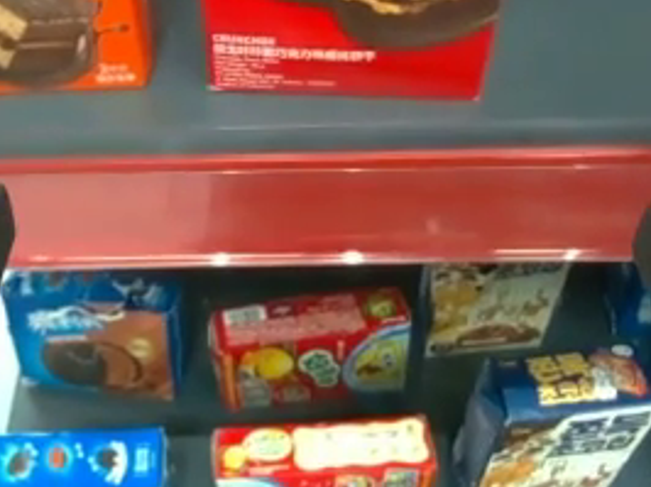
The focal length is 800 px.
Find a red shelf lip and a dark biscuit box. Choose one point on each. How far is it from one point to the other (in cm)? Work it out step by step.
Red shelf lip: pixel (500, 204), depth ≈ 28.3 cm
Dark biscuit box: pixel (94, 319), depth ≈ 61.6 cm
Gap across the image ≈ 22.3 cm
Depth gap = 61.6 − 28.3 = 33.3 cm
Straight-line distance = √(gap across the image² + depth gap²) = √(22.3² + 33.3²) = 40.1 cm
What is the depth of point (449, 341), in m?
0.676
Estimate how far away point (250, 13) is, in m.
0.266
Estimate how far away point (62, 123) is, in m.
0.289
